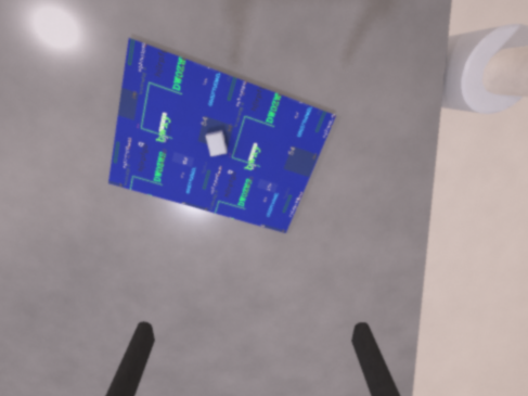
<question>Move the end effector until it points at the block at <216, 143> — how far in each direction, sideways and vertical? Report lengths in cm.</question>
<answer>Left 4.3 cm, up 3.4 cm</answer>
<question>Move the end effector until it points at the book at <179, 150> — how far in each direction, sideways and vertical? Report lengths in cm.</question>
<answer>Left 8.9 cm, up 2.3 cm</answer>
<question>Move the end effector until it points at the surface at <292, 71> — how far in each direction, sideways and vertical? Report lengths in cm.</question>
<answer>Right 4.4 cm, up 10.7 cm</answer>
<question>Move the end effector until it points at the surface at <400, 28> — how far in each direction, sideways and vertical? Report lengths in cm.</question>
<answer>Right 16.1 cm, up 14.8 cm</answer>
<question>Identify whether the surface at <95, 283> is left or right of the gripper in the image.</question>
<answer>Left</answer>
